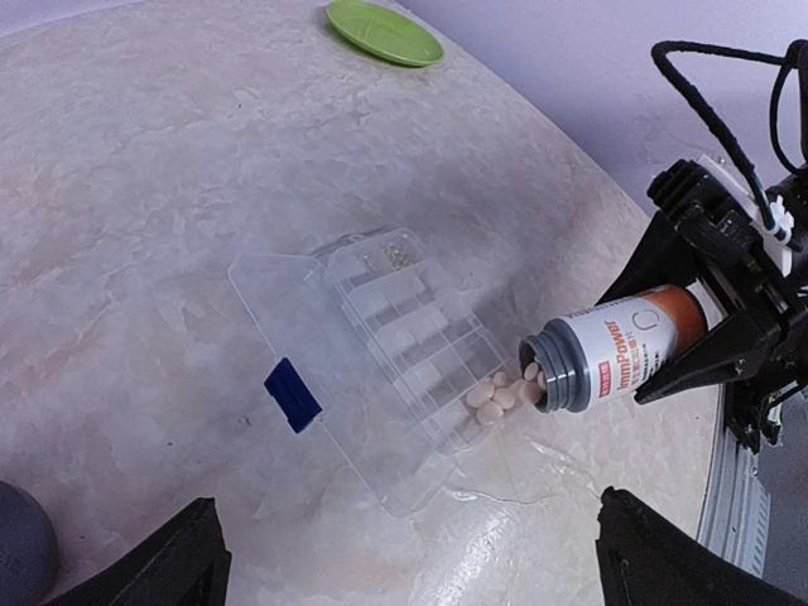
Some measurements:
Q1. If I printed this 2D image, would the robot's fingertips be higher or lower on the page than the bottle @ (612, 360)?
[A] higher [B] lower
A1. B

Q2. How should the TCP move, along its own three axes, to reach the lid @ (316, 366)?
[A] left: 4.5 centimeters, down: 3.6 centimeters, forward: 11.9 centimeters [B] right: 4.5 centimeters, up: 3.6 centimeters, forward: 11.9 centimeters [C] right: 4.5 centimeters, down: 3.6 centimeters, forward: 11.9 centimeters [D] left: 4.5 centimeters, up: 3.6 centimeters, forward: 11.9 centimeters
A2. A

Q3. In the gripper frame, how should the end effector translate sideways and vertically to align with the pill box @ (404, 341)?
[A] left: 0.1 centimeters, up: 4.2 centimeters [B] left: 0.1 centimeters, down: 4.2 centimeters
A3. B

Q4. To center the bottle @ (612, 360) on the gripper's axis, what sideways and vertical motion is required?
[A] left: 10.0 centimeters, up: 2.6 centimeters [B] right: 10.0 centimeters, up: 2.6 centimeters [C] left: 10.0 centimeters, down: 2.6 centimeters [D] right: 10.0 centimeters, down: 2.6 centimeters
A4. D

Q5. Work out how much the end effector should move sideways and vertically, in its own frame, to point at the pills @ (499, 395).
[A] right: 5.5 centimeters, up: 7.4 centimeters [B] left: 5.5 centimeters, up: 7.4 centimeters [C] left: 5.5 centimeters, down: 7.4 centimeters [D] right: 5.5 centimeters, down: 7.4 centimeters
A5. D

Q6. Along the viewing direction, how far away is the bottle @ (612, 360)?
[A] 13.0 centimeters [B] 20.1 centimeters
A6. B

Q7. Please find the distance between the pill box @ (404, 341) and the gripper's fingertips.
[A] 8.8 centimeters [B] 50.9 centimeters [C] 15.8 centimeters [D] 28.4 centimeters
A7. C

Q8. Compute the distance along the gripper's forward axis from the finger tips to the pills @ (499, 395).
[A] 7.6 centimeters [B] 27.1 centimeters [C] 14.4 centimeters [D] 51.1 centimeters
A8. C

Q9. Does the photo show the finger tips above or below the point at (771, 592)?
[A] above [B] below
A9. A

